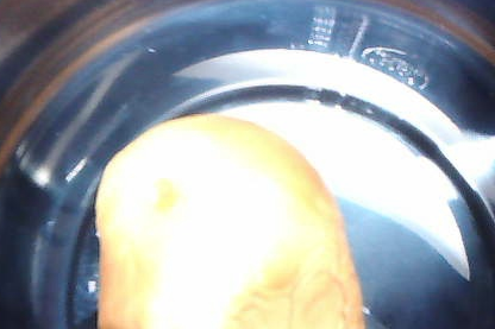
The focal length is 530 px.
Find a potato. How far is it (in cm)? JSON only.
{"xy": [224, 311], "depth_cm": 8.1}
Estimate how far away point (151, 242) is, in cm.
8.7
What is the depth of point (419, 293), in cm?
17.9
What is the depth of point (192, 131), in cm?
9.5
